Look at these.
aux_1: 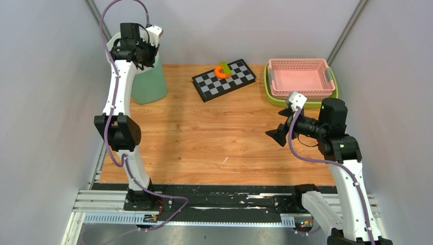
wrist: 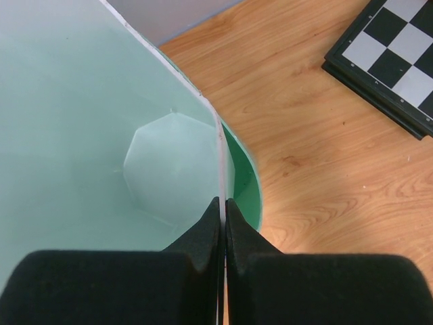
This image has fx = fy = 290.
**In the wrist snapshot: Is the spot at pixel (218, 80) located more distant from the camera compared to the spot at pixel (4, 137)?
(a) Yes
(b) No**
(a)

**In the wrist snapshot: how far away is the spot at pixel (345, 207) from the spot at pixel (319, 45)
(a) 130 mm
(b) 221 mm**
(b)

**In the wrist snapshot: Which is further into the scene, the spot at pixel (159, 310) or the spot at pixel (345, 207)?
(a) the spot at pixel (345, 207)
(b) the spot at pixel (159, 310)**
(a)

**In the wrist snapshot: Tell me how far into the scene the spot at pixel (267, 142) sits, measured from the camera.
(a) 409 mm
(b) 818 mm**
(a)

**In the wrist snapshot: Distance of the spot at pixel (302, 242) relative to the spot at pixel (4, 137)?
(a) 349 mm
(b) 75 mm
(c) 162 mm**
(a)

